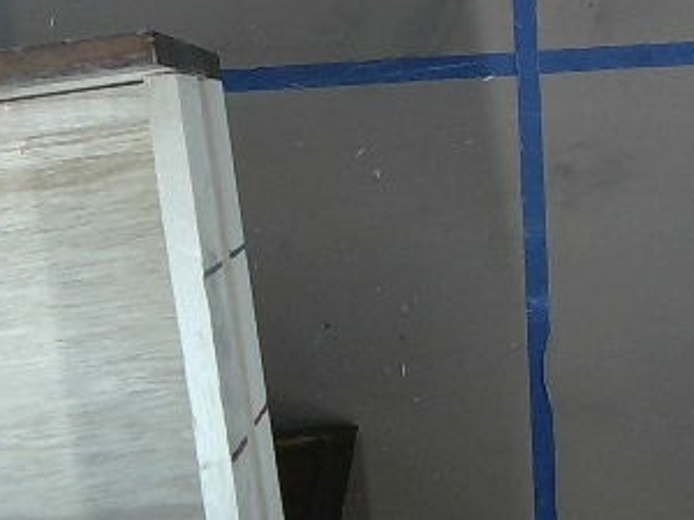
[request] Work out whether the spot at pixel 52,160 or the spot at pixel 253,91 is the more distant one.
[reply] the spot at pixel 253,91
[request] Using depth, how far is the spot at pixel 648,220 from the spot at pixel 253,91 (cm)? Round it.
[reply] 18 cm
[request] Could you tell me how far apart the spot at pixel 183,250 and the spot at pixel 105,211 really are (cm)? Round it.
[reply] 6 cm
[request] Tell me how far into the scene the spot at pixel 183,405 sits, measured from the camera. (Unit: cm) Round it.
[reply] 35 cm
